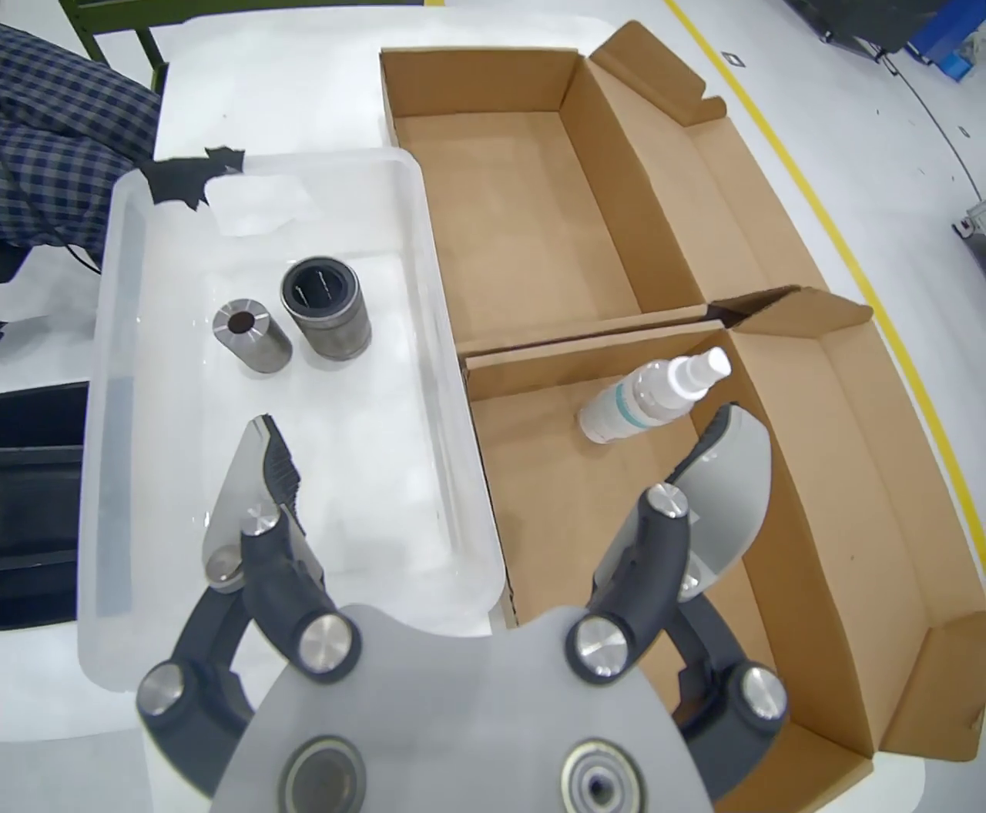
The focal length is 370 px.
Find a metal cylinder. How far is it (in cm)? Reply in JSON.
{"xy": [320, 289], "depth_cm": 27.0}
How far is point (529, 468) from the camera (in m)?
0.298
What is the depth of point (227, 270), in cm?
31.5
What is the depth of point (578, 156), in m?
0.403
